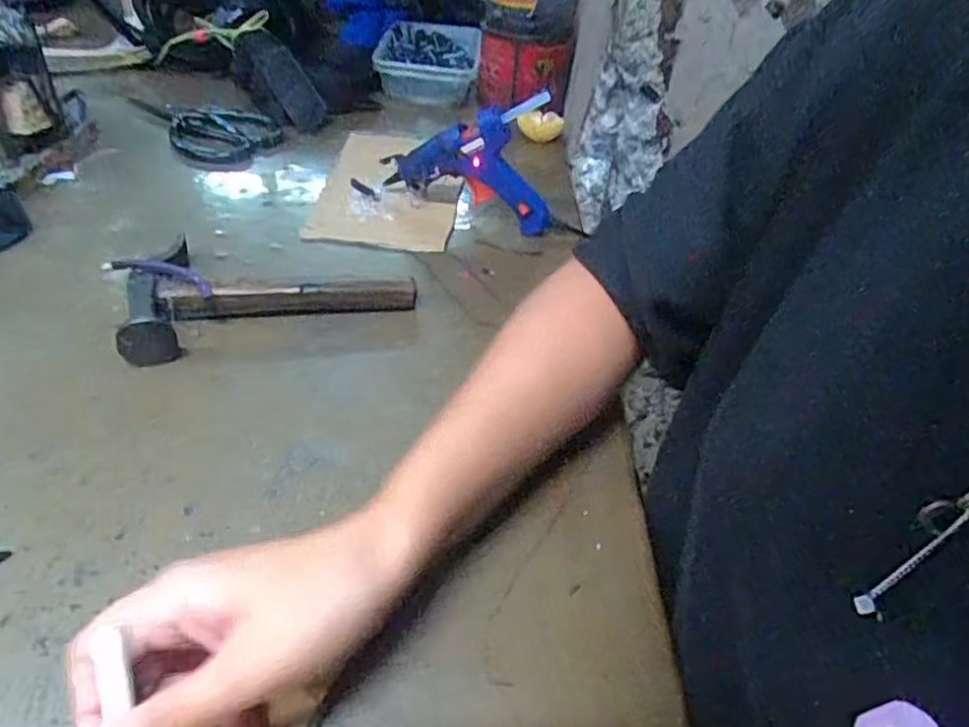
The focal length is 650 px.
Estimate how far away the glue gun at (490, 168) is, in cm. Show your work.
Opposite edges: (381, 160), (585, 235)
True size ~ 17.5 cm
Size in pixels = sqrt((585 - 381)**2 + (235 - 160)**2) = 217 px
Depth = focal length * true size / size in pixels = 650 * 17.5 / 217 = 52.4 cm
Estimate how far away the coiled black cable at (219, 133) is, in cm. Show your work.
Opposite edges: (168, 136), (284, 136)
True size ~ 11.0 cm
Size in pixels = 284 - 168 = 116 px
Depth = focal length * true size / size in pixels = 650 * 11.0 / 116 = 61.6 cm
